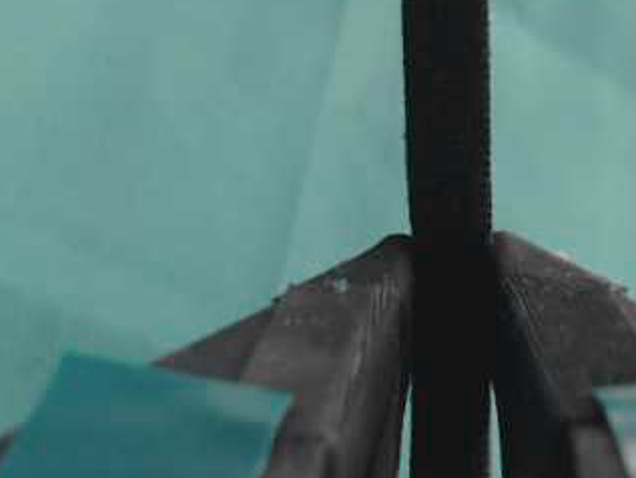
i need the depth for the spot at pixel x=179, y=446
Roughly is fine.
About 3 inches.
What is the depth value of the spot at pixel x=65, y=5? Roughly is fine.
About 17 inches.
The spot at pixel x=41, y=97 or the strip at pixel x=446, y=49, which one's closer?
The strip at pixel x=446, y=49.
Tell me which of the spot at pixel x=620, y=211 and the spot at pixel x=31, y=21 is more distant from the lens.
The spot at pixel x=620, y=211.
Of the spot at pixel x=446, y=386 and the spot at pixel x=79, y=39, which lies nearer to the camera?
The spot at pixel x=446, y=386.
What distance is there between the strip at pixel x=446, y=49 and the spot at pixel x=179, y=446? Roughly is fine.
About 3 inches.
